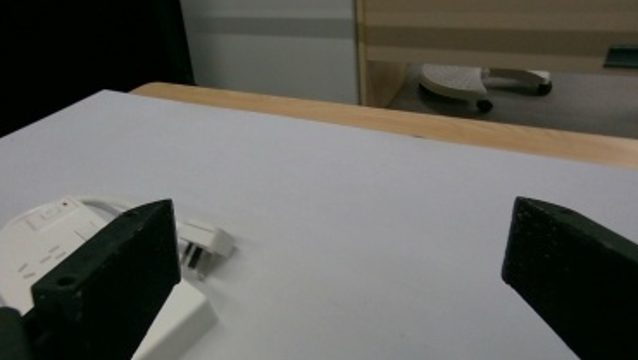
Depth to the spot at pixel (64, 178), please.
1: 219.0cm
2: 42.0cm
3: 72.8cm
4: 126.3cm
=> 2
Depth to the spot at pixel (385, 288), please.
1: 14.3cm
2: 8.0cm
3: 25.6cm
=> 3
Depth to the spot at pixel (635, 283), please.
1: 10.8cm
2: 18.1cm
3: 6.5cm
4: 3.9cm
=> 3
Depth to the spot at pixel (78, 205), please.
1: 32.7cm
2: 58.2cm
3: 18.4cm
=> 1
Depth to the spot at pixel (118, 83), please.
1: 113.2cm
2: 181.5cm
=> 1
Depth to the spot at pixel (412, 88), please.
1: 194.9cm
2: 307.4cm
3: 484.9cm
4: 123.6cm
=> 1
